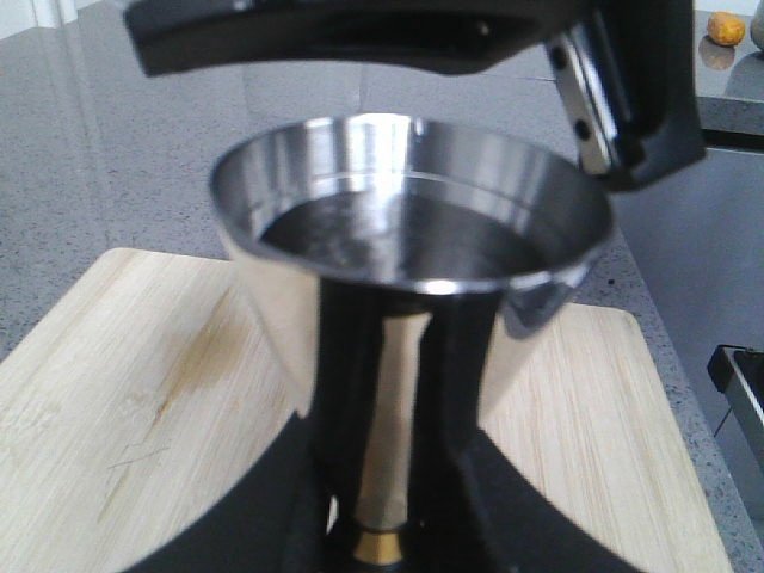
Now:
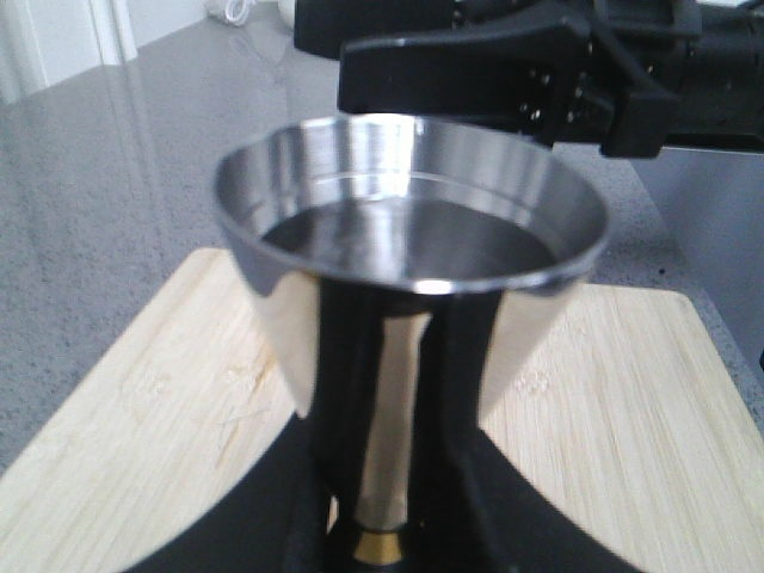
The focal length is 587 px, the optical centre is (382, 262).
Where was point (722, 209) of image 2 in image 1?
[681, 201]
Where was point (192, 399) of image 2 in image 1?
[81, 435]
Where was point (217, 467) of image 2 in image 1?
[100, 521]
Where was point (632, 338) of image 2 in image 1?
[572, 363]
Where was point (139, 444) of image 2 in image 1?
[13, 491]
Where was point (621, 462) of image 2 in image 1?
hidden
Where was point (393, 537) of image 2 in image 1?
moved
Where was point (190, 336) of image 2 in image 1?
[89, 356]
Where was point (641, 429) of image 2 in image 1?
[573, 471]
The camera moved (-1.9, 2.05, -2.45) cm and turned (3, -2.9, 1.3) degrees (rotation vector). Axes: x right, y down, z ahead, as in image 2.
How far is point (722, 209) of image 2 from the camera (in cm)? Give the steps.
Same point in image 1: (681, 201)
Lens distortion: small
With the camera's turn undone = (681, 201) rotated by (-3, 2.9, -1.3) degrees = (717, 223)
Shift in y = 223 − 209 = 14 px
Pixels from centre = 223 − 262 = -39 px
Depth = (focal length × move down − pixels from centre × move ahead) ÷ shift = (587 × 2.05 − (-39) × (-2.45)) ÷ 14 = (1203.35 − 95.55) ÷ 14 = 1107.8 ÷ 14 = 79.1 cm
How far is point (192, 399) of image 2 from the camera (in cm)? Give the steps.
Same point in image 1: (81, 435)
Lens distortion: small
With the camera's turn undone = (81, 435) rotated by (-3, 2.9, -1.3) degrees = (117, 471)
Shift in x = 117 − 192 = -75 px
Pixels from centre = 117 − 382 = -265 px
Depth = (focal length × move right − pixels from centre × move ahead) ÷ shift = (587 × (-1.9) − (-265) × (-2.45)) ÷ (-75) = (-1115.3 − 649.25) ÷ (-75) = -1764.55 ÷ (-75) = 23.5 cm
